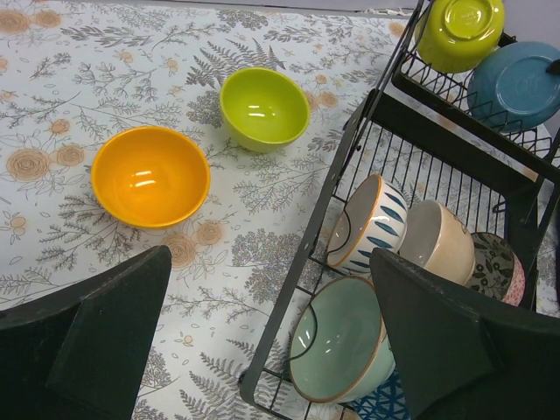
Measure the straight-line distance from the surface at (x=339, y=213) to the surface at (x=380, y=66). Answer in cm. 30.2
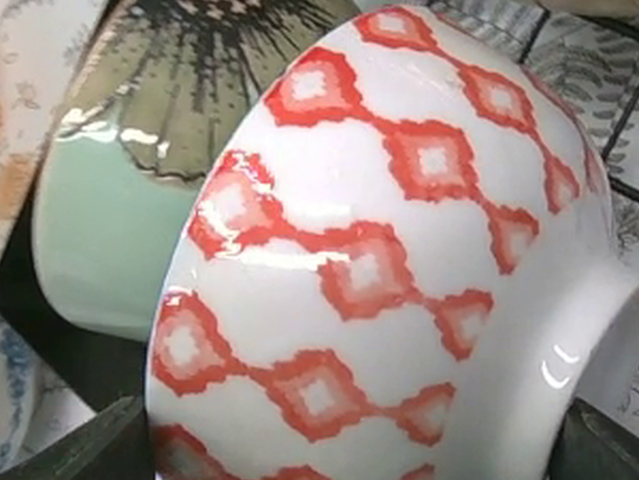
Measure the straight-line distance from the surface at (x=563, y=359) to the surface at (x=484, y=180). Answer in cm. 3.2
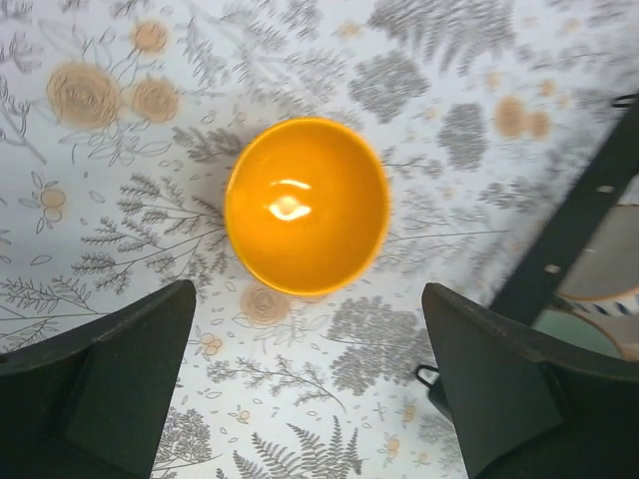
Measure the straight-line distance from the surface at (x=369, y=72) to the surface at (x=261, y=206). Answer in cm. 14.3
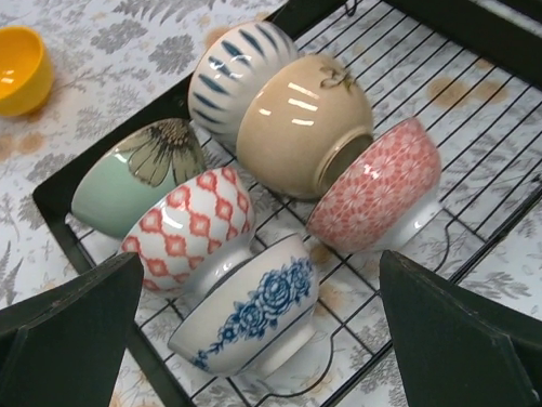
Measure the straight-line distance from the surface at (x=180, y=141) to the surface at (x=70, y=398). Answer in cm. 24.6
